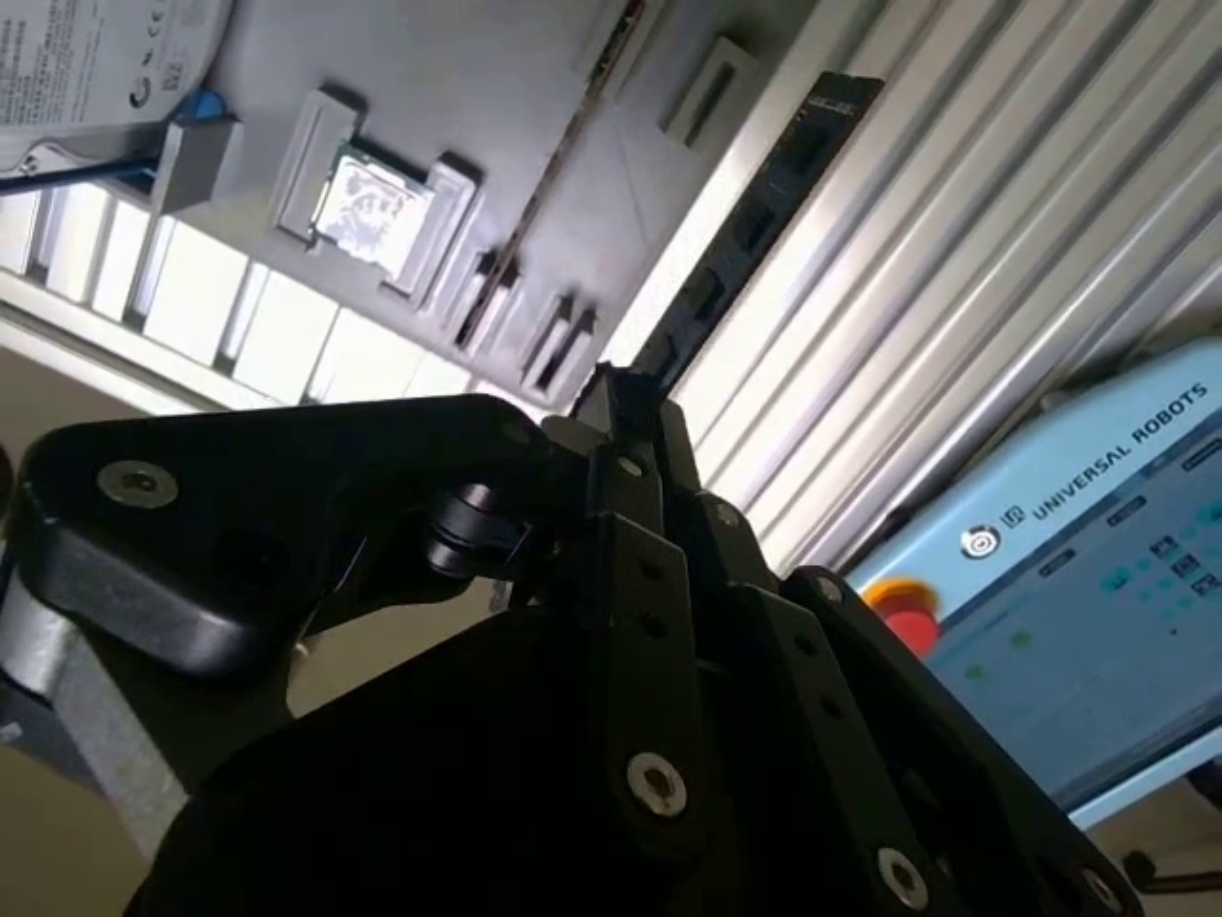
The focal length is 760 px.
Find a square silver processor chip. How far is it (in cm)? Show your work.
Location: (371, 209)
Edges: (324, 188), (416, 236)
Span in pixels = √((416 − 324)² + (236 − 188)²) = 104 px
Real span ≈ 3.7 cm
Distance = focal length × real span ÷ span in pixels = 760 × 3.7 ÷ 104 = 27.0 cm
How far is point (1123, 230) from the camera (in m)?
0.299
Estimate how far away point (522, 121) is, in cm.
27.5
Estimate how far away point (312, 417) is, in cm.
9.2
